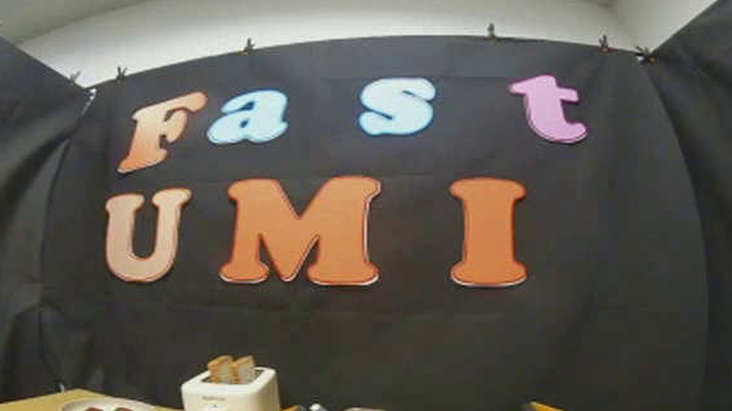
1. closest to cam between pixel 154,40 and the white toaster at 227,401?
the white toaster at 227,401
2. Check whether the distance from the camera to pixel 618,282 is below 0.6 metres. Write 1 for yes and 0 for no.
0
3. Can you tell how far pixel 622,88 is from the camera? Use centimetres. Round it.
about 93 centimetres
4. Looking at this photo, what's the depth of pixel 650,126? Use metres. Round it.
about 0.86 metres
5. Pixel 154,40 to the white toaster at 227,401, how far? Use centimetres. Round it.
about 172 centimetres
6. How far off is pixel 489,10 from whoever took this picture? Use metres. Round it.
about 1.59 metres
